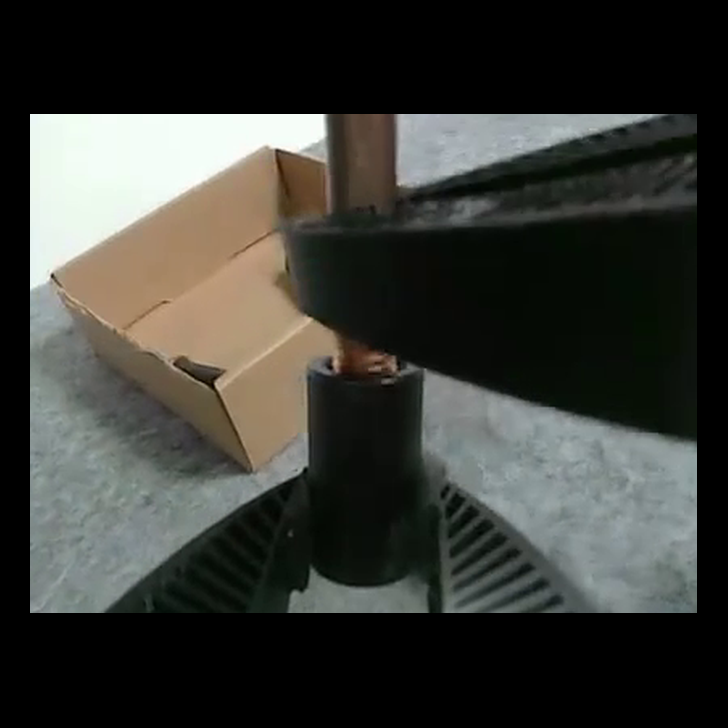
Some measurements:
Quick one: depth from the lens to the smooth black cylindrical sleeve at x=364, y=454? 4.4 inches
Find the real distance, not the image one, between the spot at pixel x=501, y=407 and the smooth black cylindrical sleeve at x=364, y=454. 8.1 inches
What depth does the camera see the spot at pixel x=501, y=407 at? 12.2 inches
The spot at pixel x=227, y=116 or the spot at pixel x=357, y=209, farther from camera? the spot at pixel x=227, y=116
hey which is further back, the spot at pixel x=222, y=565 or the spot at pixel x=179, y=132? the spot at pixel x=179, y=132
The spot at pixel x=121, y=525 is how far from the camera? 11.7 inches
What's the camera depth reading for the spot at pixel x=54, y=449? 13.5 inches
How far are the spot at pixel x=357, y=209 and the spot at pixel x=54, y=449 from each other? 11.3 inches
